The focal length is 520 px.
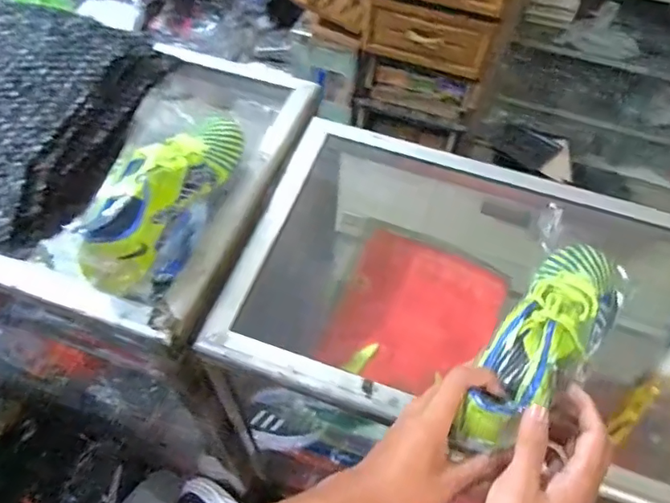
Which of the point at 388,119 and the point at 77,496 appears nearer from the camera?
the point at 77,496

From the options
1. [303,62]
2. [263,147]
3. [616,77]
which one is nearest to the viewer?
[263,147]

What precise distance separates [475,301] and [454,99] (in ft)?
4.096

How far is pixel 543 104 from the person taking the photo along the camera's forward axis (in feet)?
5.983

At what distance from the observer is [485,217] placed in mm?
1768

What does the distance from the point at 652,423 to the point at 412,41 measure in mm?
1273

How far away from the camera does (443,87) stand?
177.7 centimetres

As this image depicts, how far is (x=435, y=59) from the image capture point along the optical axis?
1.678m

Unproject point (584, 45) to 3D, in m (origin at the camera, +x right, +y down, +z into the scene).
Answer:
(0.808, -0.667, 1.670)

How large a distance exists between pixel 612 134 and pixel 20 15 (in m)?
1.966

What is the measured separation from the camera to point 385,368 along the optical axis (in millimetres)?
636

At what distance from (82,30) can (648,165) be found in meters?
2.039

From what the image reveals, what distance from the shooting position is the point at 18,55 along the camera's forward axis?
0.652 m

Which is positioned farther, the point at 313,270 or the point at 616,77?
the point at 616,77

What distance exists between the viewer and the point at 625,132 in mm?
1933

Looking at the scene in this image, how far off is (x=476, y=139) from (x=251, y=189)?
1.430m

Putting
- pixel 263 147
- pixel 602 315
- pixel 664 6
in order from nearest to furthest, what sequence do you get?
pixel 602 315 < pixel 263 147 < pixel 664 6

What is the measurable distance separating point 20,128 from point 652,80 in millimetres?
1830

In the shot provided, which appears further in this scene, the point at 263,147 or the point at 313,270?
the point at 313,270

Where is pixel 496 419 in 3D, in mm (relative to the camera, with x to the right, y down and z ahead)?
(127, 132, 406)

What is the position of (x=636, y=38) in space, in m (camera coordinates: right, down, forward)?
(0.946, -0.666, 1.618)

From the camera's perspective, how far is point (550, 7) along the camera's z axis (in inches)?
62.48

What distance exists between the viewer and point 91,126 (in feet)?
2.108
